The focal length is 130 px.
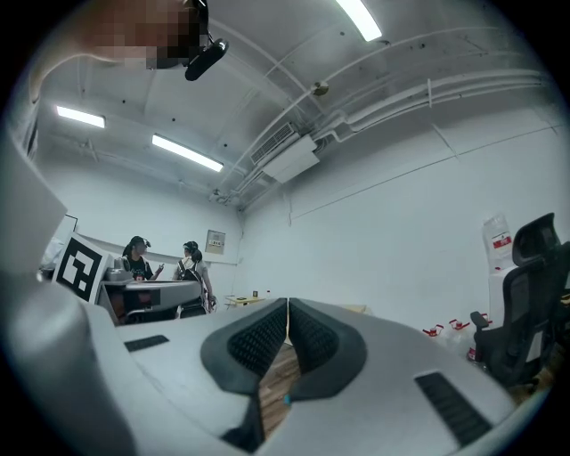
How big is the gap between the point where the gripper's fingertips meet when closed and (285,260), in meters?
2.297

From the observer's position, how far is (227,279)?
3.172 meters

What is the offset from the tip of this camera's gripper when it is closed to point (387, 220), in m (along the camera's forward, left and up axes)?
(1.239, -1.193, 0.168)

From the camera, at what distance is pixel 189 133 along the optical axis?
6.036 ft

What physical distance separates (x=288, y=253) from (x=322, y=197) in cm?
113.3

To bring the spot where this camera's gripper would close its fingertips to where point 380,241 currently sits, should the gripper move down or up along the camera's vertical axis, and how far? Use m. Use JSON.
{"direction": "down", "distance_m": 0.081}

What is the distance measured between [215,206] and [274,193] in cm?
171.4

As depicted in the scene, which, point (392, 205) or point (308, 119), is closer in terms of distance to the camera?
point (392, 205)

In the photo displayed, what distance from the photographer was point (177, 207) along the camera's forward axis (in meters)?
2.634

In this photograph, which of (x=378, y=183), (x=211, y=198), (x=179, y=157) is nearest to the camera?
(x=378, y=183)

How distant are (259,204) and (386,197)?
9.373 ft

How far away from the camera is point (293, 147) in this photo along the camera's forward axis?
71.59 inches

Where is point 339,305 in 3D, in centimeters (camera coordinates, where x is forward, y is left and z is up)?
(148.9, -66.9, -94.0)

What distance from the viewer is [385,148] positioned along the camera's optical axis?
1490 mm

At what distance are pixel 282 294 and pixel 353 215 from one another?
5.602ft

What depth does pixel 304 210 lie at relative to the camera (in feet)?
7.594

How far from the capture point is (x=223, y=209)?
139.95 inches

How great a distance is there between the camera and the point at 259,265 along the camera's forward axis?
284.8cm

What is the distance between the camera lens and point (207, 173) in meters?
2.752

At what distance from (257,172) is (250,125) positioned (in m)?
0.930

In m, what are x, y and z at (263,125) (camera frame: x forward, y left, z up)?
(1.978, 0.407, 1.845)

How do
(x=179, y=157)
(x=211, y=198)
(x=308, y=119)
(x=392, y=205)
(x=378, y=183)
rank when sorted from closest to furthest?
(x=392, y=205) → (x=378, y=183) → (x=308, y=119) → (x=179, y=157) → (x=211, y=198)

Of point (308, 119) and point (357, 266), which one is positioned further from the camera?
point (308, 119)

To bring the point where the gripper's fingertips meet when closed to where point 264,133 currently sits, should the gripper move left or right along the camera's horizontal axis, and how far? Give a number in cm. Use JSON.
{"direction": "left", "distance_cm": 31.5}

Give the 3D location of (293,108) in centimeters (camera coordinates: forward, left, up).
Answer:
(158.6, -10.5, 182.1)

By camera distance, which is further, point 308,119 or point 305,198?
point 305,198

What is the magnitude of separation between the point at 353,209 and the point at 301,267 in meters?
1.160
